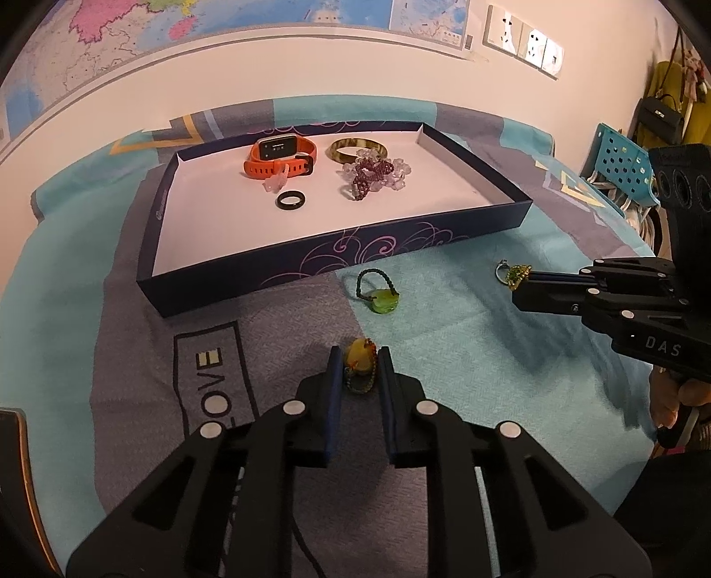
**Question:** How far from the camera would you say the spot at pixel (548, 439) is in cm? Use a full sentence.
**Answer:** The distance between the lens and the spot at pixel (548, 439) is 10.5 cm.

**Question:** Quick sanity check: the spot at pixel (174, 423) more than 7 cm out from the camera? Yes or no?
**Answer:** yes

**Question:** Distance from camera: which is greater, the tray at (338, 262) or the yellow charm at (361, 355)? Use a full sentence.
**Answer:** Between the tray at (338, 262) and the yellow charm at (361, 355), the one lying at greater depth is the tray.

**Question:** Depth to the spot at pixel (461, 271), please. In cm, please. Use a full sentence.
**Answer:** The spot at pixel (461, 271) has a depth from the camera of 17.6 cm.

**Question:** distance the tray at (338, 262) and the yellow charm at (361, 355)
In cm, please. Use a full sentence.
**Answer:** From the tray at (338, 262) to the yellow charm at (361, 355) it is 6.0 cm.

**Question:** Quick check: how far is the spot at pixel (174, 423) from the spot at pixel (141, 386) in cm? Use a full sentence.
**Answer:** The vector from the spot at pixel (174, 423) to the spot at pixel (141, 386) has a length of 3.0 cm.

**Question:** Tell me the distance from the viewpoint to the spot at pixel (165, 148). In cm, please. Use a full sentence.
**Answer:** From the viewpoint of this photo, the spot at pixel (165, 148) is 26.2 cm away.

